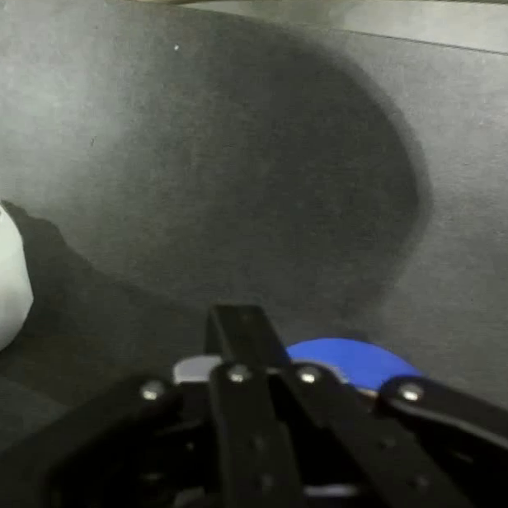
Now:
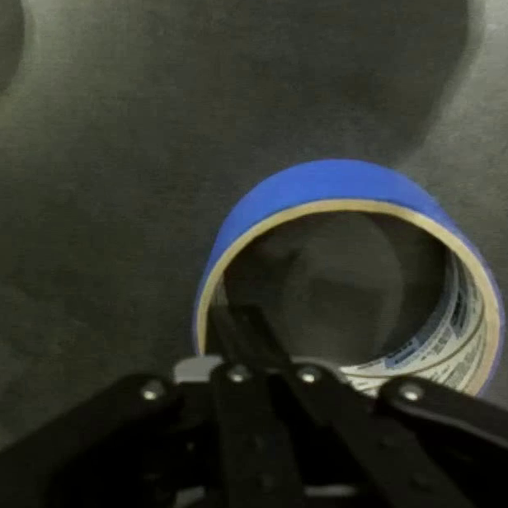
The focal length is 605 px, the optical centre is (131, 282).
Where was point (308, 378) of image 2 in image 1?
on the gripper
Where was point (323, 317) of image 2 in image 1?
out of view
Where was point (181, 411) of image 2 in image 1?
on the gripper
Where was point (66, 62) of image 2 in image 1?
hidden
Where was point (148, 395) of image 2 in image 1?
on the gripper
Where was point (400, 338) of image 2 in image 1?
out of view
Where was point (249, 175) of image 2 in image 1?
hidden
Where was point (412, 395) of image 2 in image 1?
on the gripper
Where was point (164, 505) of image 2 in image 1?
on the gripper
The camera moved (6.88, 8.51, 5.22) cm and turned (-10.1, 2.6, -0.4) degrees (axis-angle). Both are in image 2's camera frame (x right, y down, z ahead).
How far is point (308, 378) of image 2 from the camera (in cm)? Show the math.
Match in image 1: it moves with the camera, so can't triangulate
Estimated depth ≈ 12.6 cm
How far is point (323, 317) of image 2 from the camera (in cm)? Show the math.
Match in image 1: out of view, so can't triangulate
Estimated depth ≈ 22.7 cm
